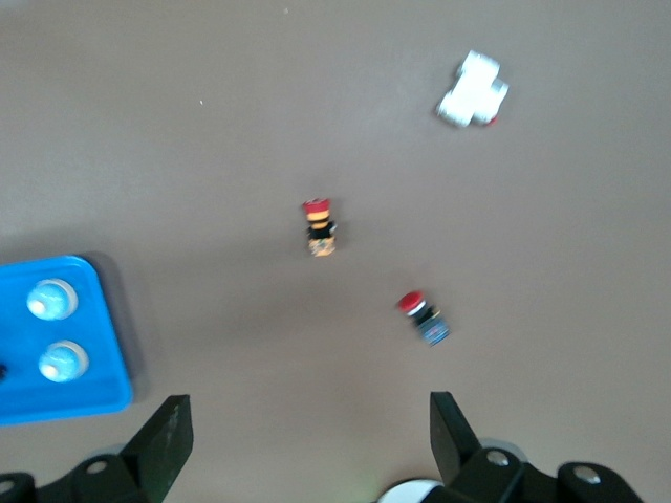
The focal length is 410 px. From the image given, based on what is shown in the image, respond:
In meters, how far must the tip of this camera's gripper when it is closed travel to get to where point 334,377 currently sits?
0.503

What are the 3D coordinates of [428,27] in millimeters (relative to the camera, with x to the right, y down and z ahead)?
(119, -296, 529)

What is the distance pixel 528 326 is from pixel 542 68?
364mm

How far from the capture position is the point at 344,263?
1.984 feet

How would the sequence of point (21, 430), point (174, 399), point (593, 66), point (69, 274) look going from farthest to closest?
point (21, 430) > point (69, 274) > point (593, 66) > point (174, 399)

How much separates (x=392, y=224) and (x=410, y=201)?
0.136 feet

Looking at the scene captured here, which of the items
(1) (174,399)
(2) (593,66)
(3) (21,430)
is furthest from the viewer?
(3) (21,430)

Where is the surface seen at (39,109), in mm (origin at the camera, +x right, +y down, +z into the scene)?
(-431, -207, 579)

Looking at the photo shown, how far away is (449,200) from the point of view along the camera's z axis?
576 mm

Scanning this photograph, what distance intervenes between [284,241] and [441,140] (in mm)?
265

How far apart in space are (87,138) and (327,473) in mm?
651

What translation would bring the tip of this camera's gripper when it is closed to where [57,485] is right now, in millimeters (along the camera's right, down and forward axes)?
(-62, 1, -59)

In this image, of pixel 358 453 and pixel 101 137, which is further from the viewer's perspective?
pixel 358 453

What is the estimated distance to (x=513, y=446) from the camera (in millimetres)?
656

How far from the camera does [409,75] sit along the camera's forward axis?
54.3 centimetres

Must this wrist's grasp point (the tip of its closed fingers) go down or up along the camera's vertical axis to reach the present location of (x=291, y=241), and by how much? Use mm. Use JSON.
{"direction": "up", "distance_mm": 77}

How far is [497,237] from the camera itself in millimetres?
583

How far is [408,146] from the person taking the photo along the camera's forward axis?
563mm

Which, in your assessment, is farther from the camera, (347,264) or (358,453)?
(358,453)

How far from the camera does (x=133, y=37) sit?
0.552m

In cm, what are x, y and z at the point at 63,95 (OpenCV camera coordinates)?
(-39.2, -22.5, 57.3)

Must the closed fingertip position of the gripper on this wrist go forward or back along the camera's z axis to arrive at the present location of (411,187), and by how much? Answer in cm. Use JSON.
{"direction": "forward", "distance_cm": 41.1}

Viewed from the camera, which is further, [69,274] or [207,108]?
[69,274]

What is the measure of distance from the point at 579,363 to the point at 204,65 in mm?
703

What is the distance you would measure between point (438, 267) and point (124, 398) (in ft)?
1.749

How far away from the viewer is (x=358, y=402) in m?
0.655

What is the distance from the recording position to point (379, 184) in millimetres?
577
